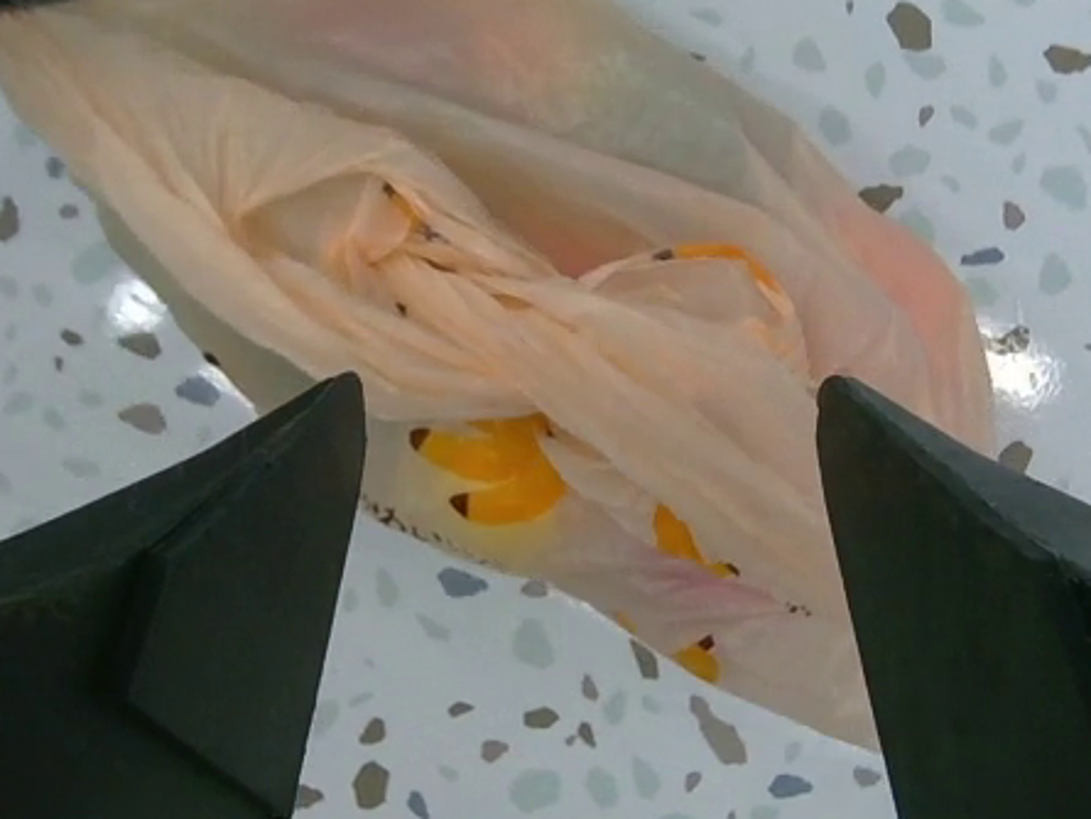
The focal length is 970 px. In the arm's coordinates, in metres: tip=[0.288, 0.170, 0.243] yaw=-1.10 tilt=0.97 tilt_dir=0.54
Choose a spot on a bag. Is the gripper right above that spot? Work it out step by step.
Bag: at (604, 167)
Going straight down, the gripper lands at: (626, 387)
Gap right in the picture ≈ -0.008 m
Gap up in the picture ≈ 0.063 m
Picture right, in the arm's axes = (cos(yaw), sin(yaw)) = (cos(-1.10), sin(-1.10)) = (0.454, -0.891)
Picture up, in the arm's axes = (-sin(yaw), cos(yaw)) = (0.891, 0.454)
Move = gap right × picture right + gap up × picture up = -0.008 × (0.454, -0.891) + 0.063 × (0.891, 0.454) = (0.053, 0.036) m
Target = tip + move = (0.288, 0.170) + (0.053, 0.036) = (0.341, 0.206) m
Length of the move = √(0.053² + 0.036²) = 0.064 m
Lined up (within 0.02 m)? 0.064 ≥ 0.02, so no
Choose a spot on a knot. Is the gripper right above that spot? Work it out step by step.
Knot: at (420, 263)
Going straight down, the gripper lands at: (626, 387)
Gap right in the picture ≈ -0.053 m
Gap up in the picture ≈ 0.031 m
Picture right, in the arm's axes = (cos(yaw), sin(yaw)) = (cos(-1.10), sin(-1.10)) = (0.454, -0.891)
Picture up, in the arm's axes = (-sin(yaw), cos(yaw)) = (0.891, 0.454)
Move = gap right × picture right + gap up × picture up = -0.053 × (0.454, -0.891) + 0.031 × (0.891, 0.454) = (0.004, 0.061) m
Target = tip + move = (0.288, 0.170) + (0.004, 0.061) = (0.292, 0.231) m
Length of the move = √(0.004² + 0.061²) = 0.061 m
Lined up (within 0.02 m)? 0.061 ≥ 0.02, so no
